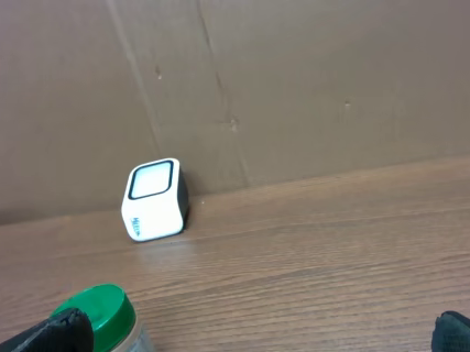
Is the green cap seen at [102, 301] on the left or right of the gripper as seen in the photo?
Left

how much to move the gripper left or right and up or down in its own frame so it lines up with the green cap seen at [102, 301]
Left 13.4cm / down 13.0cm

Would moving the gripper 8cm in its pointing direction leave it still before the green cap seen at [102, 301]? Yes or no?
Yes

